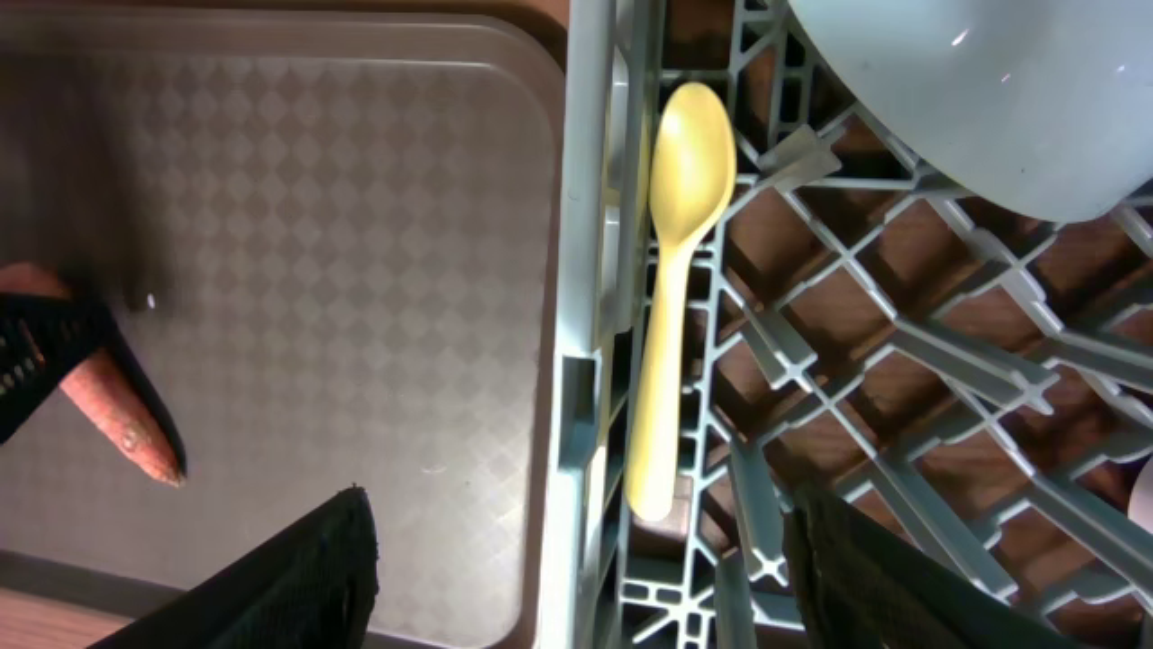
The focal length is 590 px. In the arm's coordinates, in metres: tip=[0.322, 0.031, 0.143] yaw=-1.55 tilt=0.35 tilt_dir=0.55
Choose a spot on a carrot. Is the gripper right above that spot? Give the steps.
Carrot: at (98, 388)
Spot straight below the gripper: (635, 367)
Offset right in the image ≈ -0.258 m
Offset up in the image ≈ -0.023 m
Image right, in the arm's axes = (cos(yaw), sin(yaw)) = (cos(-1.55), sin(-1.55)) = (0.021, -1.000)
Image up, in the arm's axes = (-sin(yaw), cos(yaw)) = (1.000, 0.021)
Move = offset right · image right + offset up · image up = -0.258 · (0.021, -1.000) + (-0.023) · (1.000, 0.021) = (-0.028, 0.258) m
Goal = tip + move = (0.322, 0.031) + (-0.028, 0.258) = (0.294, 0.289) m
Length of the move = √((-0.028)² + 0.258²) = 0.260 m
Lined up (within 0.02 m)? 0.260 ≥ 0.02, so no
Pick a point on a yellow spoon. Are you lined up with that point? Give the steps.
Yellow spoon: at (694, 155)
Spot straight below the gripper: (635, 367)
Offset right in the image ≈ 0.020 m
Offset up in the image ≈ 0.077 m
Image right, in the arm's axes = (cos(yaw), sin(yaw)) = (cos(-1.55), sin(-1.55)) = (0.021, -1.000)
Image up, in the arm's axes = (-sin(yaw), cos(yaw)) = (1.000, 0.021)
Move = offset right · image right + offset up · image up = 0.020 · (0.021, -1.000) + 0.077 · (1.000, 0.021) = (0.077, -0.018) m
Goal = tip + move = (0.322, 0.031) + (0.077, -0.018) = (0.399, 0.013) m
Length of the move = √(0.077² + (-0.018)²) = 0.079 m
Lined up (within 0.02 m)? 0.079 ≥ 0.02, so no
